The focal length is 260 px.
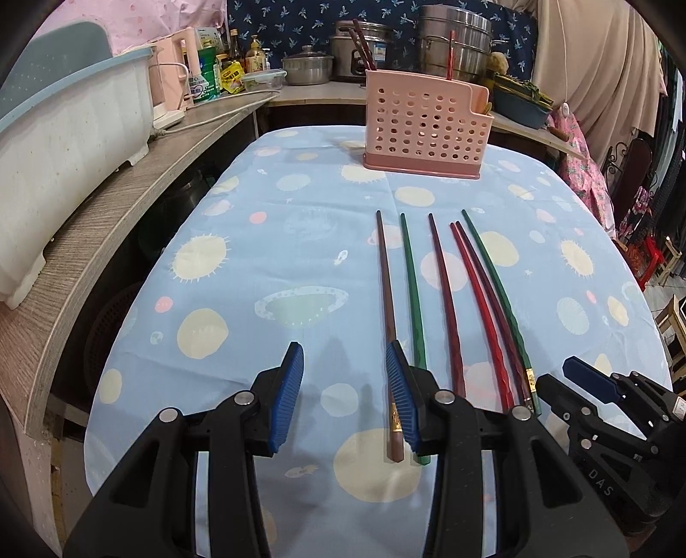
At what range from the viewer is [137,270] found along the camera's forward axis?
1.553ft

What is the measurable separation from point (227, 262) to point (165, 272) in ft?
0.24

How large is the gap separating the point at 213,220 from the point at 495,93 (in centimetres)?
97.8

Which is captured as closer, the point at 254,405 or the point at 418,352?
the point at 254,405

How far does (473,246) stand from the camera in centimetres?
25.3

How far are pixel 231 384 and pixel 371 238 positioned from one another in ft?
0.60

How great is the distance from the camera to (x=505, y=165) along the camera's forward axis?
0.41 m

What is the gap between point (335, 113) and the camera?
63.2 centimetres

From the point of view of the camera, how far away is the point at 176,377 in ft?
0.53

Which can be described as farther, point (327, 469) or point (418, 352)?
point (418, 352)

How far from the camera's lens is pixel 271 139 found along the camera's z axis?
45.6 centimetres

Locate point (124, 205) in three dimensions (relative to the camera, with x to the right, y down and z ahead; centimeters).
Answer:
(-23.8, -7.9, 20.4)

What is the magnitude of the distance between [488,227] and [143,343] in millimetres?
380

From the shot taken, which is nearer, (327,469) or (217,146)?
(327,469)

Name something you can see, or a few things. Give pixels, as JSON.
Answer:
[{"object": "dish rack", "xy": [69, 129]}]

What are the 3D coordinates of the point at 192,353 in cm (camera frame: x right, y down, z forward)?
(-11.9, 5.9, 17.6)

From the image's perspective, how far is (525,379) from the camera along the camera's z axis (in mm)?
157

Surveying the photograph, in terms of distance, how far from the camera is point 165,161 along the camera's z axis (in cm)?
27.3
